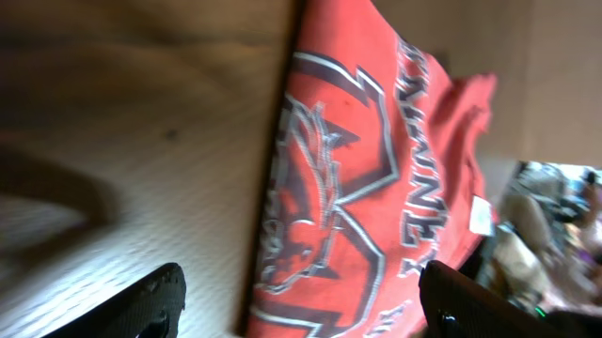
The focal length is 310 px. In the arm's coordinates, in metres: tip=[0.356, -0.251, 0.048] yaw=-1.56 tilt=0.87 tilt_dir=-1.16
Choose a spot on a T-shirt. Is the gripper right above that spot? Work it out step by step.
T-shirt: pixel (377, 179)
Where the gripper would land: (200, 229)
Offset right in the image ~ 0.086 m
Offset up in the image ~ 0.016 m
Image right, in the arm's axes = (cos(yaw), sin(yaw)) = (cos(-1.56), sin(-1.56)) = (0.011, -1.000)
Image up, in the arm's axes = (-sin(yaw), cos(yaw)) = (1.000, 0.011)
Move = offset right * image right + offset up * image up = 0.086 * (0.011, -1.000) + 0.016 * (1.000, 0.011) = (0.017, -0.086) m
Target = tip + move = (0.356, -0.251) + (0.017, -0.086) = (0.373, -0.337) m
Length of the move = sqrt(0.017**2 + (-0.086)**2) = 0.088 m
Lined up (within 0.02 m)? 0.088 >= 0.02, so no
